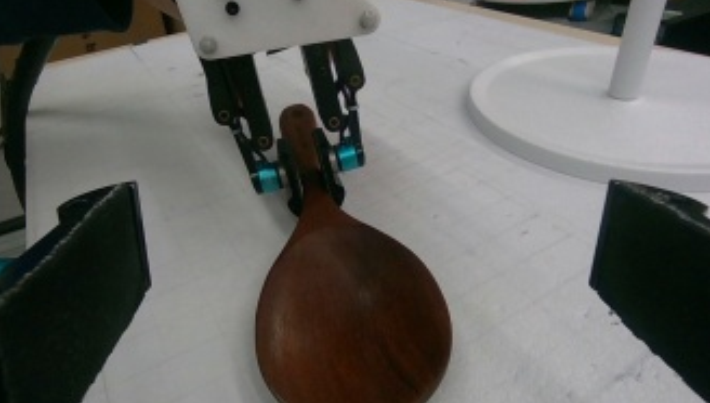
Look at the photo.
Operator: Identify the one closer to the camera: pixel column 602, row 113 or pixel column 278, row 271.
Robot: pixel column 278, row 271
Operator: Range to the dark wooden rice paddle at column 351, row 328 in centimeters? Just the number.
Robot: 17.9
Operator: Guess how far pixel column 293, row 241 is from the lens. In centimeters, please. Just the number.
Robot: 21.2
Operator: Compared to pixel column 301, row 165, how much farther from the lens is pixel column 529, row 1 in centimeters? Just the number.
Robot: 233.5
